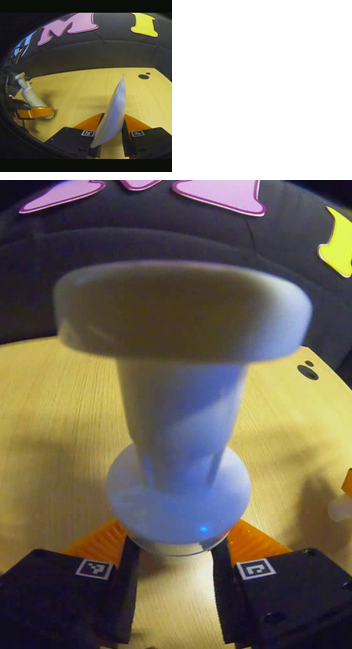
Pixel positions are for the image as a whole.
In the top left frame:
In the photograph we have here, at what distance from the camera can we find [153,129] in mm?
40

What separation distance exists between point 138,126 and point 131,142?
4.1 cm

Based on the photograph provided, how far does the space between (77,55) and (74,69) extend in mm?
131

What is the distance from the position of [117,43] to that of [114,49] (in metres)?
0.049

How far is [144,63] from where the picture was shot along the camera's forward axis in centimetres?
32.4

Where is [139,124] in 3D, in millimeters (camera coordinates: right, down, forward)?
(74, 67, 72)

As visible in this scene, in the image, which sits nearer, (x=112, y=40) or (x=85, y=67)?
(x=112, y=40)

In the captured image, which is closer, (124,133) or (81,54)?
(124,133)

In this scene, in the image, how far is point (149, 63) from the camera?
30.8 cm

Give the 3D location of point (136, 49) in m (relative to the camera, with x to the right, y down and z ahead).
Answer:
(0.244, -0.242, 0.273)

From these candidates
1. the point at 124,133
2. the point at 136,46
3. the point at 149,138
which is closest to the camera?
the point at 149,138

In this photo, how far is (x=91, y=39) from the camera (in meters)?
0.300

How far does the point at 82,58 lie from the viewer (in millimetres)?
406

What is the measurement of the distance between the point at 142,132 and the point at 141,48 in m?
0.435

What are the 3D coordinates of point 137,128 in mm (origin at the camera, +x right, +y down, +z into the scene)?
(63, 67, 62)

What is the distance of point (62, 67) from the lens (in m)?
0.490

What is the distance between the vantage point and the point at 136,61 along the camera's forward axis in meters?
0.331

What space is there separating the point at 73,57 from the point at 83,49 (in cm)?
8.4

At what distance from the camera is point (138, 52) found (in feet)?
0.920

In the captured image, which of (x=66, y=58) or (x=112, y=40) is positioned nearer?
(x=112, y=40)

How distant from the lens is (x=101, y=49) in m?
0.336

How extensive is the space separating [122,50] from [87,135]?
41.8cm

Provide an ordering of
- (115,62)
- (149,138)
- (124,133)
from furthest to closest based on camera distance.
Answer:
(115,62) → (124,133) → (149,138)
